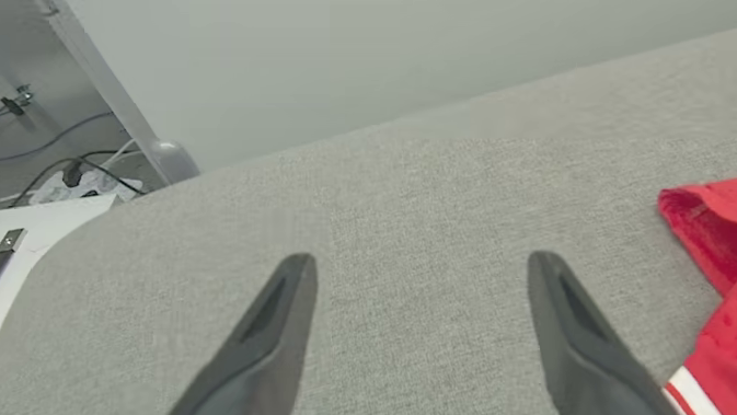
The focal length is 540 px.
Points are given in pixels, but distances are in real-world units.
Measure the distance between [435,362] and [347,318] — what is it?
5.7 centimetres

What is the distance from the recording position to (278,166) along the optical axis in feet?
1.374

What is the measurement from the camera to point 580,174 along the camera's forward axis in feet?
1.063

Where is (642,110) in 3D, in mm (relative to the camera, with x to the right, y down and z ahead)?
(188, -67, 357)

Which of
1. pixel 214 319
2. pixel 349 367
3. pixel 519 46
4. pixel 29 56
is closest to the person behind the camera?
pixel 349 367

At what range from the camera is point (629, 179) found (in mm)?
312

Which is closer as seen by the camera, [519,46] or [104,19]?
[104,19]

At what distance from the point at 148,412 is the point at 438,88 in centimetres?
48.9

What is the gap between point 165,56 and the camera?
0.601 metres

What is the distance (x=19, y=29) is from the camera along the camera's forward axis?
178.9 cm

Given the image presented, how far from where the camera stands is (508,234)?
304mm

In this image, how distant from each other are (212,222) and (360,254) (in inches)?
4.84

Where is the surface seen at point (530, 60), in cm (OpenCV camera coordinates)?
(19.3, -17.5, 63.2)

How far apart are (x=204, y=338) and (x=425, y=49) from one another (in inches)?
16.90

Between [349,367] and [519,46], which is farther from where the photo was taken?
[519,46]

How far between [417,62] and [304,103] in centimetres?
14.4

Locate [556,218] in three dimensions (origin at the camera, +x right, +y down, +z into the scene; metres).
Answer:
(0.110, 0.006, 0.305)

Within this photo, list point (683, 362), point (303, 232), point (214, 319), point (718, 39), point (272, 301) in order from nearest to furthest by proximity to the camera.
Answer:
point (272, 301), point (683, 362), point (214, 319), point (303, 232), point (718, 39)

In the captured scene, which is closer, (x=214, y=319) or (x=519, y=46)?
(x=214, y=319)

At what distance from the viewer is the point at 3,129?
134.9 cm

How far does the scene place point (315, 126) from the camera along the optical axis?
2.226ft

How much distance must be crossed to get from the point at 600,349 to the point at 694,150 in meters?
0.296

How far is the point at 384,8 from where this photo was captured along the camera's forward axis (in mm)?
576
